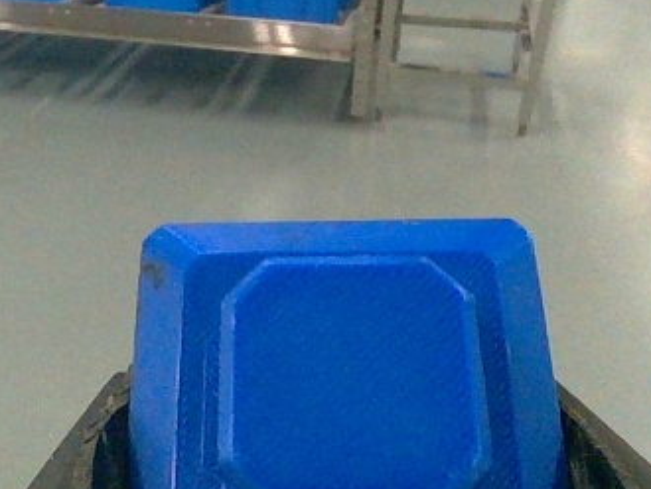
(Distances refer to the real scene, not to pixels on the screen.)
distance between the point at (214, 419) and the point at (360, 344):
1.6 cm
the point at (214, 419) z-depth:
7.6 cm
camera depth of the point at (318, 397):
7.6 cm
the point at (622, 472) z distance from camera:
7.1 cm
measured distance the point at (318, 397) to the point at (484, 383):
1.6 cm
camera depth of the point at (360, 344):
7.8 cm
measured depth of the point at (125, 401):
7.2 cm
